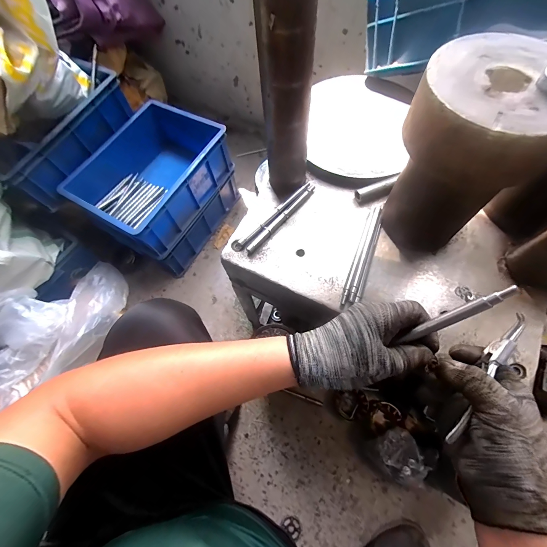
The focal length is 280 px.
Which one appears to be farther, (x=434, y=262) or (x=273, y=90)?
(x=434, y=262)

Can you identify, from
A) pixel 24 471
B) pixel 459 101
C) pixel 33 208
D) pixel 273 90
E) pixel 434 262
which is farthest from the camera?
pixel 33 208

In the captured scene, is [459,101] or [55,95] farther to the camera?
[55,95]

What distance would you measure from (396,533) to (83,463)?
697 mm

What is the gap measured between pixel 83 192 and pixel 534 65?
956 mm

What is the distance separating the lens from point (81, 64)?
0.756m

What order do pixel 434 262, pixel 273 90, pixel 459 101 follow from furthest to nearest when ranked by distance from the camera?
pixel 434 262, pixel 273 90, pixel 459 101

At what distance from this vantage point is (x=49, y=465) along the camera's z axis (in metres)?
0.228

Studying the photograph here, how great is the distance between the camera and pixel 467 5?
42.3 cm

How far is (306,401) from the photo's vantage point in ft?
2.474

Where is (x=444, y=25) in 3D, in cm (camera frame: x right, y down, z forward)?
(27.4, -39.9, 45.2)

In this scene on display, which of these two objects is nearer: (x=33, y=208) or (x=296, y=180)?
(x=296, y=180)

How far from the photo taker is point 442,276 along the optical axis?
1.359 feet

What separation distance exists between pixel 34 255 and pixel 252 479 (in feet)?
2.610

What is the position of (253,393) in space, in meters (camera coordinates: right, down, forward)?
(-0.021, 0.128, 0.301)

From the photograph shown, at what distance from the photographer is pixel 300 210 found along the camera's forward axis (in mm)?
478

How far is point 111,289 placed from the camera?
78.9 centimetres

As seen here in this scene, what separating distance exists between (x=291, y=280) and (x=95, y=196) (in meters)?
0.735

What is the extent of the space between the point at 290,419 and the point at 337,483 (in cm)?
17.7

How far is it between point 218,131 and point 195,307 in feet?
1.689

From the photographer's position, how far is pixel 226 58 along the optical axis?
963 millimetres

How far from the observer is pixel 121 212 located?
825mm

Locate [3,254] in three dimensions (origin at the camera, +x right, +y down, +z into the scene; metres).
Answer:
(-0.643, -0.045, 0.670)
